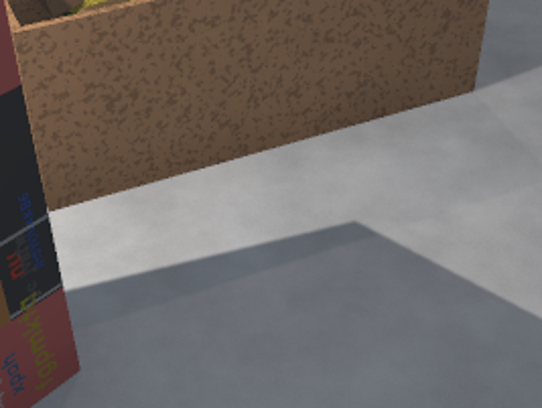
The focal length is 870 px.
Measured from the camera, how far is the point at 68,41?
0.45 m

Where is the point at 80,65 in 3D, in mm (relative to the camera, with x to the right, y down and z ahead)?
(-104, -75, 464)

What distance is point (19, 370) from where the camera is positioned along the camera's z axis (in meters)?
0.38

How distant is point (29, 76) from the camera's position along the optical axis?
454mm

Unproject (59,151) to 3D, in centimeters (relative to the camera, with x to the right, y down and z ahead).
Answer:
(-12.1, -3.0, 49.0)

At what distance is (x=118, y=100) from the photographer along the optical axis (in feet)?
1.60

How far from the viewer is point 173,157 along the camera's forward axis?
52.9cm

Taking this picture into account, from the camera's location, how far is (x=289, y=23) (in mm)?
510

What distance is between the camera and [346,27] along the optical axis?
53.0 cm

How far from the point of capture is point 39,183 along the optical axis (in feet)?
1.12

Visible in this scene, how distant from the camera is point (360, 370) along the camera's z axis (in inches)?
16.58
